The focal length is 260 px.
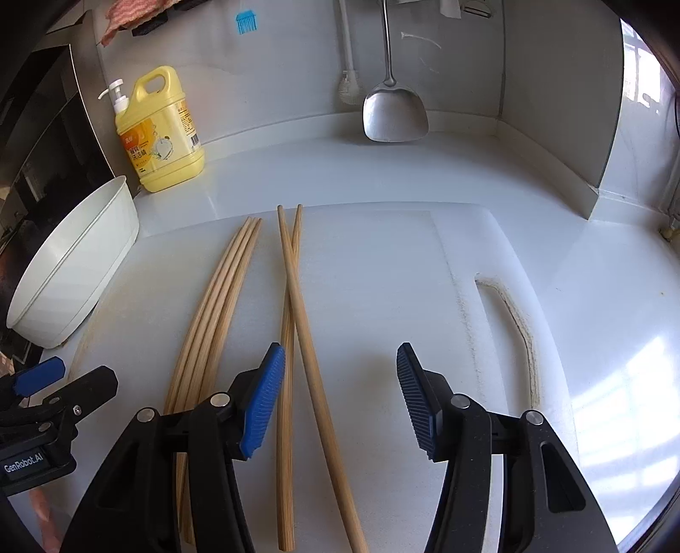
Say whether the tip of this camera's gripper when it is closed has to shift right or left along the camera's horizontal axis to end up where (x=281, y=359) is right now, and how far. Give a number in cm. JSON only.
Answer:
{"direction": "left", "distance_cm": 2.8}

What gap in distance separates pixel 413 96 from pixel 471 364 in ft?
1.177

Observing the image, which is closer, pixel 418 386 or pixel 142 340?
pixel 418 386

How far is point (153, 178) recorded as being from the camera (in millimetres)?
345

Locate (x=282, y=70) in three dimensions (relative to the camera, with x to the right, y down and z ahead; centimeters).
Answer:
(-9.7, -36.0, 30.9)

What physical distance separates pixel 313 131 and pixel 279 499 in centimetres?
47.4

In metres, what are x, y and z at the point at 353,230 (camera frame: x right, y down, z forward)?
(0.009, -0.046, 0.199)

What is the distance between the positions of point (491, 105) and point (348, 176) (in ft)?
1.149

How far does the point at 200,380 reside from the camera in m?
0.126

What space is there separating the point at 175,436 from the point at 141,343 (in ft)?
0.440

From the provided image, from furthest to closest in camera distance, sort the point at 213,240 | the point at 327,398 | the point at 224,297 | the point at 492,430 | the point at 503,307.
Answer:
the point at 213,240
the point at 224,297
the point at 503,307
the point at 327,398
the point at 492,430

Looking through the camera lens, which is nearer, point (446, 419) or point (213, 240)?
point (446, 419)

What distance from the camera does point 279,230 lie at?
21.0 centimetres

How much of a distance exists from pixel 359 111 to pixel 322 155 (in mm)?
130

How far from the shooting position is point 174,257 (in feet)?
0.692

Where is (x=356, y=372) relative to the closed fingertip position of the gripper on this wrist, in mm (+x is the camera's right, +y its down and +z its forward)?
(7, 5, -1)

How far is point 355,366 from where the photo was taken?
13.1 centimetres

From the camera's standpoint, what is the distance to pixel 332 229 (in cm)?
20.3

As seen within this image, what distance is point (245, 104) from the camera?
349 millimetres

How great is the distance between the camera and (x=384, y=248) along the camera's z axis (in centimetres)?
18.3

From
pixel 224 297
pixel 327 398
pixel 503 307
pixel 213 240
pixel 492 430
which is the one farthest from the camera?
pixel 213 240

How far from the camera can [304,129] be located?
385 millimetres

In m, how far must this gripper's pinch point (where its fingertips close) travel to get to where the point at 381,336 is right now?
0.025

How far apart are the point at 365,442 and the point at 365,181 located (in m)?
0.250

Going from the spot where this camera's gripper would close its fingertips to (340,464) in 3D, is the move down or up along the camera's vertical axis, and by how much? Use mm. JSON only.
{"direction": "down", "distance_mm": 42}

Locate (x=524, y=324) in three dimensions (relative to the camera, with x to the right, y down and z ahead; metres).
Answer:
(0.114, 0.021, 0.133)

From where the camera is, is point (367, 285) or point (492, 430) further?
point (367, 285)
